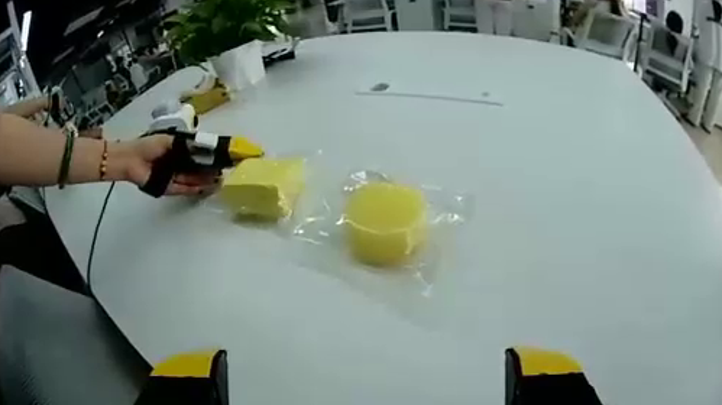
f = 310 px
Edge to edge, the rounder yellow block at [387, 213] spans 71 millimeters.
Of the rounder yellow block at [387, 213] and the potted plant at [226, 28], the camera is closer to the rounder yellow block.
